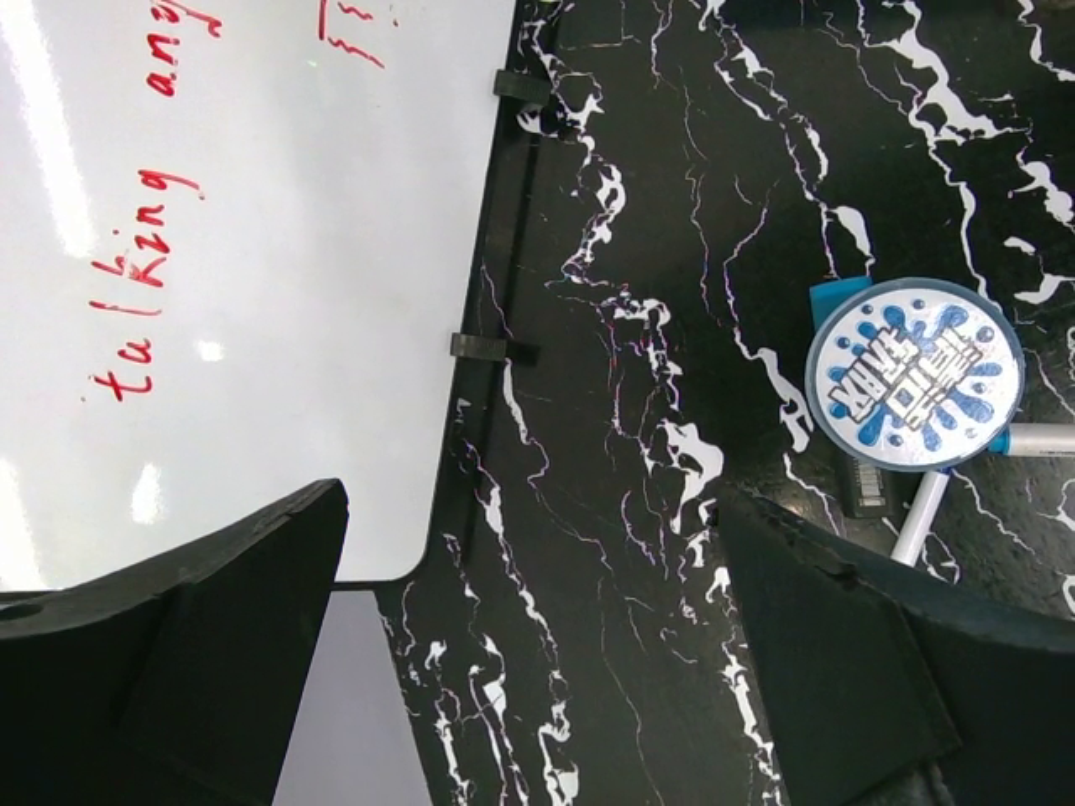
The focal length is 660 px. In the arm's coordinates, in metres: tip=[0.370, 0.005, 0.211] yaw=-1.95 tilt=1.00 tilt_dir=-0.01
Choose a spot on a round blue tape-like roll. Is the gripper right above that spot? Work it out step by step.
Round blue tape-like roll: pixel (916, 361)
Where the gripper would land: (733, 463)
Offset right in the image ≈ 0.078 m
Offset up in the image ≈ 0.040 m
Image right, in the arm's axes = (cos(yaw), sin(yaw)) = (cos(-1.95), sin(-1.95)) = (-0.370, -0.929)
Image up, in the arm's axes = (-sin(yaw), cos(yaw)) = (0.929, -0.370)
Move = offset right · image right + offset up · image up = 0.078 · (-0.370, -0.929) + 0.040 · (0.929, -0.370) = (0.008, -0.087) m
New position = tip + move = (0.370, 0.005) + (0.008, -0.087) = (0.378, -0.082) m
Length of the move = √(0.008² + (-0.087)²) = 0.087 m
Lined up (within 0.02 m)? 0.087 ≥ 0.02, so no
